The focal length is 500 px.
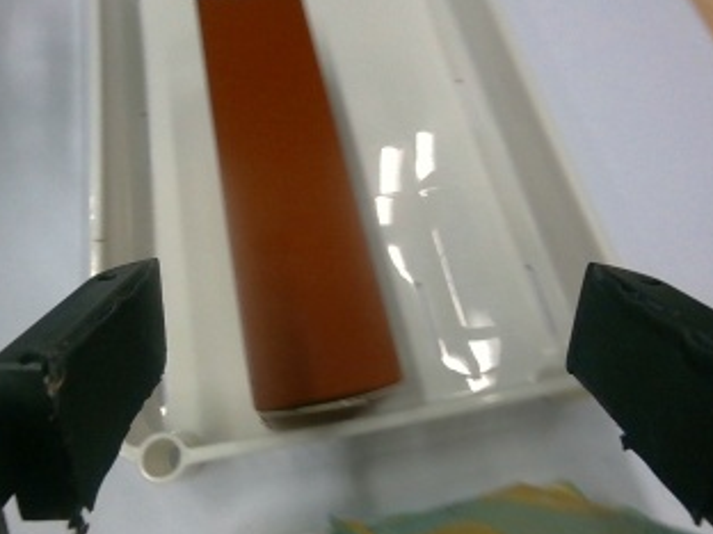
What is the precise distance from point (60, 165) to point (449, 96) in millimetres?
208

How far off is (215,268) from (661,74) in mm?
287

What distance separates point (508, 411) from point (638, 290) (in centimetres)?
15.2

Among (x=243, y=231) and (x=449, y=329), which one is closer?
(x=243, y=231)

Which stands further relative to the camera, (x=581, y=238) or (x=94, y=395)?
(x=581, y=238)

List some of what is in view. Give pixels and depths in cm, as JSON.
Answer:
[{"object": "box", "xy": [291, 197], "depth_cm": 18.1}, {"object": "tray", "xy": [113, 163], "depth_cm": 22.0}]

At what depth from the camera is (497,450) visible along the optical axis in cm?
21.3

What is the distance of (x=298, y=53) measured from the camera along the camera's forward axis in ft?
0.683

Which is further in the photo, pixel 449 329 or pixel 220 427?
pixel 449 329

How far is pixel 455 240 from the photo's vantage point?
246 mm

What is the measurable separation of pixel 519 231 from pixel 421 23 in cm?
14.4

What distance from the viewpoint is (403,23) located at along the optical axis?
0.979 ft

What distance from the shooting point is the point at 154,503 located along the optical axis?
18.7cm

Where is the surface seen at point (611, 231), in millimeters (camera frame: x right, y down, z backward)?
(129, -18, -264)

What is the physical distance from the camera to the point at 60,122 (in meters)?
0.244

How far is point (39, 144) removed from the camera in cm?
23.8

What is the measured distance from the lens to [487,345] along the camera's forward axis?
0.743ft

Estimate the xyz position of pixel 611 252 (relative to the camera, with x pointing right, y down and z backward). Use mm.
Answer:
(103, -6, -210)
